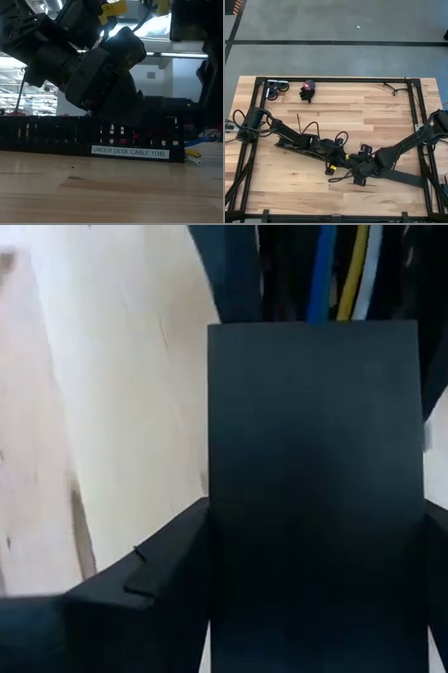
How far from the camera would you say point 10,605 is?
0.039 m

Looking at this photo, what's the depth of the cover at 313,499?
0.089 m

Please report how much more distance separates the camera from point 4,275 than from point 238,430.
0.080 m

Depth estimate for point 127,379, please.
0.161 m

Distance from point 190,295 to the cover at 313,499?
0.106 m

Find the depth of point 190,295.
0.161 m

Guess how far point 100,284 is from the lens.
0.167 m

